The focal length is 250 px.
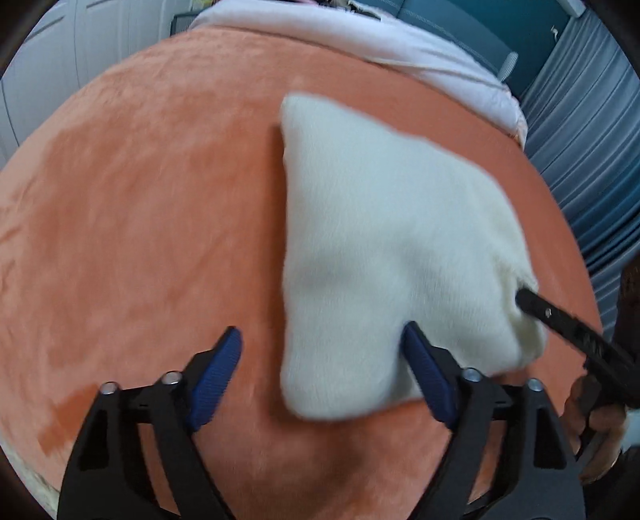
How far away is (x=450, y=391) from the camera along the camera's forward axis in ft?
0.22

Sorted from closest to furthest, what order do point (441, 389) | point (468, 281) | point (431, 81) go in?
point (441, 389), point (468, 281), point (431, 81)

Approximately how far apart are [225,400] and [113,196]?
0.602 ft

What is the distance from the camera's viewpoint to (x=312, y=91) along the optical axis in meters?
0.34

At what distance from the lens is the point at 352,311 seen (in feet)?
0.39

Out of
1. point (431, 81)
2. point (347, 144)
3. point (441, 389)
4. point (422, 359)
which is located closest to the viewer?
point (441, 389)

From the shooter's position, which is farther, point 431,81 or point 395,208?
point 431,81

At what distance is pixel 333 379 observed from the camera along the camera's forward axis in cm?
10.3

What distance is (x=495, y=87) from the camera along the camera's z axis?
84.5 cm

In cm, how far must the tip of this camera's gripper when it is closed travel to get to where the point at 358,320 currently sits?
2.4

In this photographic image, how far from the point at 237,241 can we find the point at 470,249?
172 millimetres

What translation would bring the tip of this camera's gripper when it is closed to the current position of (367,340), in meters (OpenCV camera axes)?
(0.024, 0.004, -0.017)

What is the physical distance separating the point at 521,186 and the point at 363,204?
72.5cm

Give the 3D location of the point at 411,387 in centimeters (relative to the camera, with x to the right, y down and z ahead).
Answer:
(5.1, 7.1, 11.7)

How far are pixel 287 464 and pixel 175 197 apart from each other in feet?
0.68

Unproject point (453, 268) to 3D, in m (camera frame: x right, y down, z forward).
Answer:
(0.085, 0.005, 0.141)

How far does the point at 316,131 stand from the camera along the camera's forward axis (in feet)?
0.56

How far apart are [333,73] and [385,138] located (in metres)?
0.40

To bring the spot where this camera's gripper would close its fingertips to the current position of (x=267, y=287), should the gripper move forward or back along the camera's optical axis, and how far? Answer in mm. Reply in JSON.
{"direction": "forward", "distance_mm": 31}

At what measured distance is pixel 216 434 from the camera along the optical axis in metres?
0.10

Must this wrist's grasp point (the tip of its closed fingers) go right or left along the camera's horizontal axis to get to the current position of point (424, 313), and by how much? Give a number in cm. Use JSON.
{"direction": "right", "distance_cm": 6.2}

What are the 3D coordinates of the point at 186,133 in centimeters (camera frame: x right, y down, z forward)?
(-14.2, -13.5, 20.9)

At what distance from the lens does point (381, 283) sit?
12.8cm

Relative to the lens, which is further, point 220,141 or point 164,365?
point 220,141

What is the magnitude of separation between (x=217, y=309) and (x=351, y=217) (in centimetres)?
9.9

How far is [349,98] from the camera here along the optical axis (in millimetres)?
370
